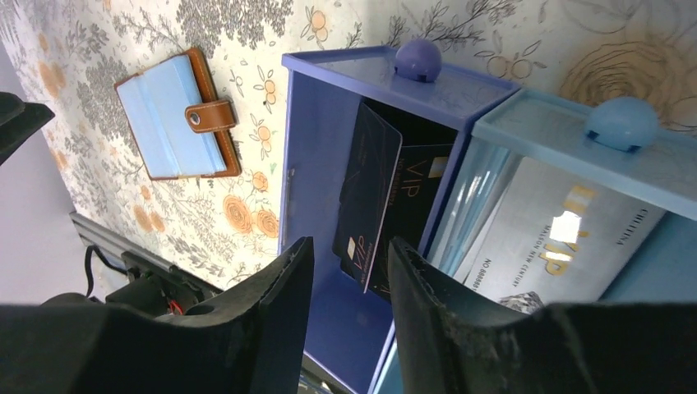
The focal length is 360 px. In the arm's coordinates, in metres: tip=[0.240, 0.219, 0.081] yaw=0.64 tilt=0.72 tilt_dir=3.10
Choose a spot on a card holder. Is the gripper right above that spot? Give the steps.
Card holder: at (180, 118)
Going straight down, the gripper lands at: (380, 220)
Gap right in the image ≈ -0.215 m
Gap up in the image ≈ 0.016 m
Image right, in the arm's axes = (cos(yaw), sin(yaw)) = (cos(0.64), sin(0.64)) = (0.802, 0.597)
Image up, in the arm's axes = (-sin(yaw), cos(yaw)) = (-0.597, 0.802)
Move = gap right × image right + gap up × image up = -0.215 × (0.802, 0.597) + 0.016 × (-0.597, 0.802) = (-0.182, -0.116) m
Goal = tip + move = (0.240, 0.219) + (-0.182, -0.116) = (0.058, 0.103) m
Length of the move = √((-0.182)² + (-0.116)²) = 0.216 m
Lined up (within 0.02 m)? 0.216 ≥ 0.02, so no
